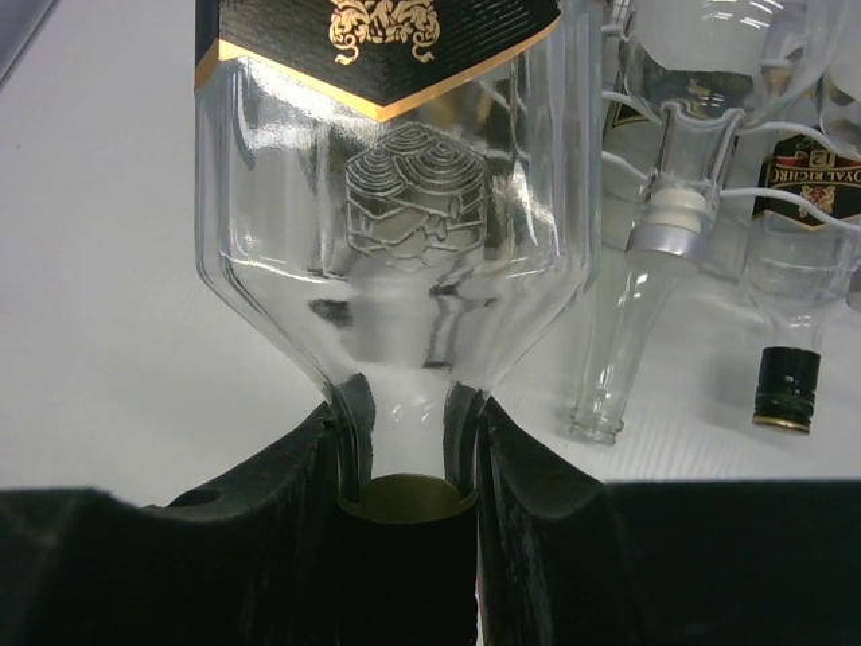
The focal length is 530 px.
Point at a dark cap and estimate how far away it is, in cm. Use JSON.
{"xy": [787, 369], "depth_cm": 30.3}
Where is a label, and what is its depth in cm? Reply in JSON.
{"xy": [805, 168], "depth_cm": 29.8}
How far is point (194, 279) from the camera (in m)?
0.41
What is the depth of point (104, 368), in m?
0.40
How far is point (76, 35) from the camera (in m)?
0.47
